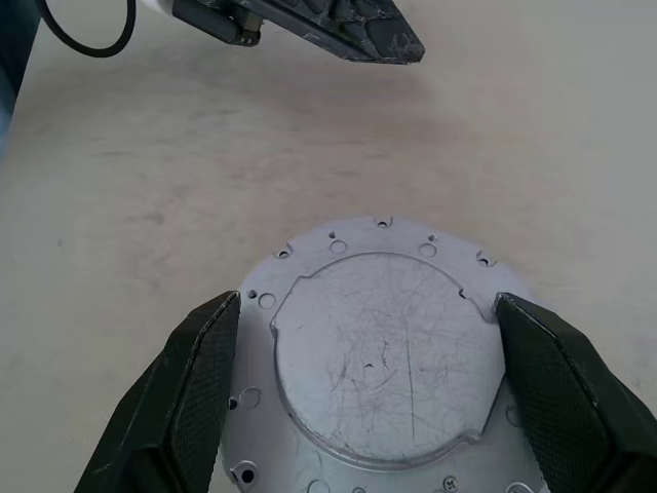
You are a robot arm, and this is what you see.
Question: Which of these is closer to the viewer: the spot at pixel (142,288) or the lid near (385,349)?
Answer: The lid near (385,349).

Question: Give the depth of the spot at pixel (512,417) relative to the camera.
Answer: 8.7 cm.

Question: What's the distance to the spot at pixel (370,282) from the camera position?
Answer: 10.6 cm.

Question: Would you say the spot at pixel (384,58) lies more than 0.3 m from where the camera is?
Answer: No.

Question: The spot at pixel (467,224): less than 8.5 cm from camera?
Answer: No.

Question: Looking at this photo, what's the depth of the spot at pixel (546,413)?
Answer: 7.7 cm.

